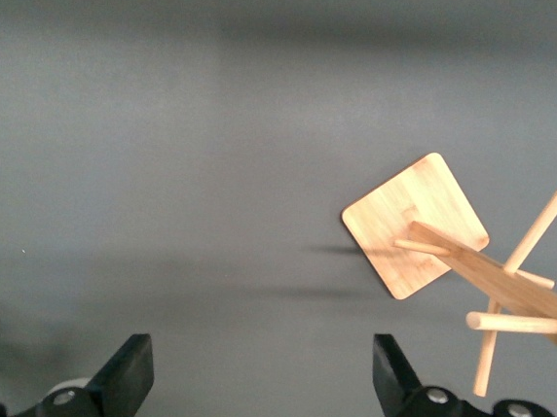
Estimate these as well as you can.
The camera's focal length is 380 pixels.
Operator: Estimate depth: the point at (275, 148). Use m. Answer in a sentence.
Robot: Judging by eye, the point at (275, 148) is 0.520 metres from the camera.
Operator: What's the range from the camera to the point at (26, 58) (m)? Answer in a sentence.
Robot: Along the camera's viewing axis, the point at (26, 58) is 0.502 metres out.
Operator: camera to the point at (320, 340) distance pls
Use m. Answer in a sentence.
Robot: Judging by eye, the point at (320, 340) is 0.558 metres from the camera.
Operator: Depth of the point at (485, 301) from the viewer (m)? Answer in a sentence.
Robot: The point at (485, 301) has a depth from the camera of 0.551 metres.
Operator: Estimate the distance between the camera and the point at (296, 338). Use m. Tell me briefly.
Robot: The point at (296, 338) sits 0.557 metres from the camera.
